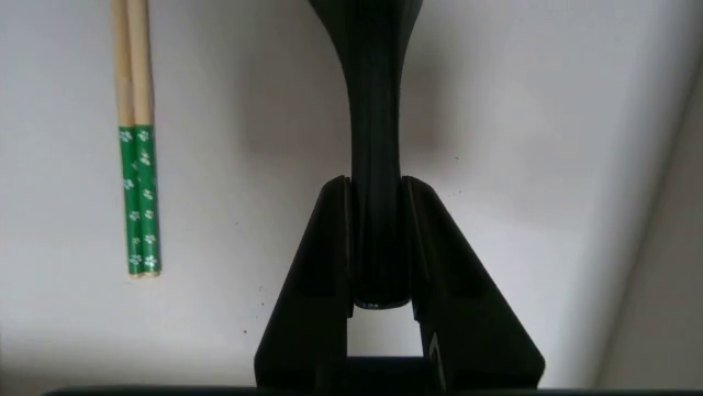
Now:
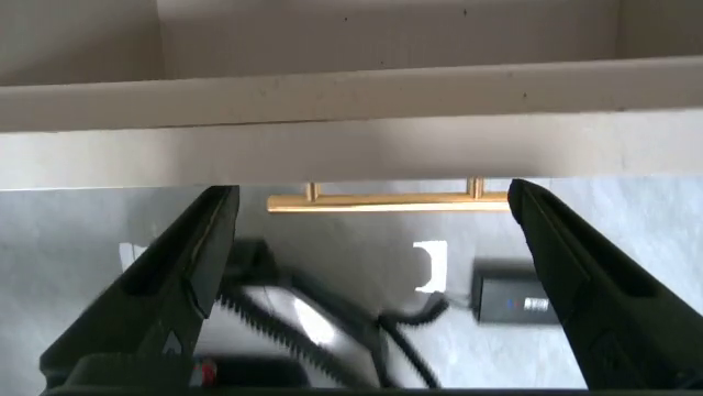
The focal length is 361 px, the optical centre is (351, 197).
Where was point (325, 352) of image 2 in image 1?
out of view
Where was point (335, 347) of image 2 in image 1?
out of view
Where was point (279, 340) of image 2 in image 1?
out of view
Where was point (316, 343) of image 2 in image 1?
out of view
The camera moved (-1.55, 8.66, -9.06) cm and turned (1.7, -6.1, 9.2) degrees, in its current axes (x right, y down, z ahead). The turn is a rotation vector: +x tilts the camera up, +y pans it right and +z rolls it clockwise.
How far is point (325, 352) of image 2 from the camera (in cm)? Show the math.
Same point in image 1: out of view, so can't triangulate
Depth by eye ≈ 45.6 cm
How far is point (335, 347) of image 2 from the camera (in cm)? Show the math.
Same point in image 1: out of view, so can't triangulate
Depth by eye ≈ 45.9 cm
